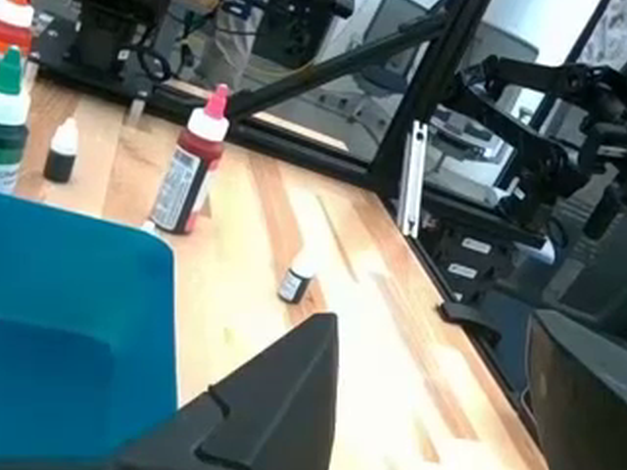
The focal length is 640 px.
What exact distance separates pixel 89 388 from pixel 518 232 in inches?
27.89

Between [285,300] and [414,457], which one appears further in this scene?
[285,300]

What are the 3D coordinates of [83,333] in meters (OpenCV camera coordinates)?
(-0.126, 0.055, 0.367)

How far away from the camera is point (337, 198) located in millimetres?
750

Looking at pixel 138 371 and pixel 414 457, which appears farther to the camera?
pixel 414 457

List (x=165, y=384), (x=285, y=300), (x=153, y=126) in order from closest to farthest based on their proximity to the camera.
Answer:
1. (x=165, y=384)
2. (x=285, y=300)
3. (x=153, y=126)

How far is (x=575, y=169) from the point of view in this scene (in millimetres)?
847

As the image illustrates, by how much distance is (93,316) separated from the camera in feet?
1.212

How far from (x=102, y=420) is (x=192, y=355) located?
79mm

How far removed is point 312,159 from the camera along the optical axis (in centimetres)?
80.1

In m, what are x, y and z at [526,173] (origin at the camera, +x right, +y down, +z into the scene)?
(0.313, -0.090, 0.906)

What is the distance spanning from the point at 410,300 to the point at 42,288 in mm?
327

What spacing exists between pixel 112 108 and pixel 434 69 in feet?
1.225

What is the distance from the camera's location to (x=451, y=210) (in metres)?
0.869

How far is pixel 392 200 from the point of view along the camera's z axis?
828 millimetres

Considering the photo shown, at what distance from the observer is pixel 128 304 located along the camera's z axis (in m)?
0.367

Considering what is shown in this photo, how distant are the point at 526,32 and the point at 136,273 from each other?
3760 millimetres

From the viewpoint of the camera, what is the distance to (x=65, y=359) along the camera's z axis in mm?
345

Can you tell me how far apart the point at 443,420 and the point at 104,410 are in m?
0.223

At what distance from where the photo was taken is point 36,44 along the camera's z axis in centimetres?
68.9

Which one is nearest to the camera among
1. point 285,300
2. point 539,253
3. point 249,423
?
point 249,423

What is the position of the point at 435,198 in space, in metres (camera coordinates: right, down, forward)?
(0.170, -0.050, 0.866)

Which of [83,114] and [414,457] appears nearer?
[414,457]
